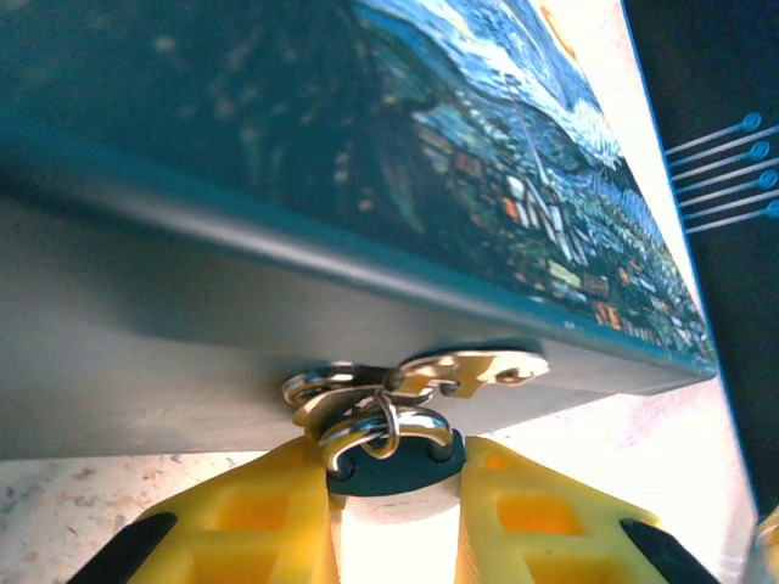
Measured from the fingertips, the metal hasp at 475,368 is 2.8 centimeters away.
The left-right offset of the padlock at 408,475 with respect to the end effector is 0.2 centimeters to the right.
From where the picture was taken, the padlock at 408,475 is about 7.6 centimeters away.
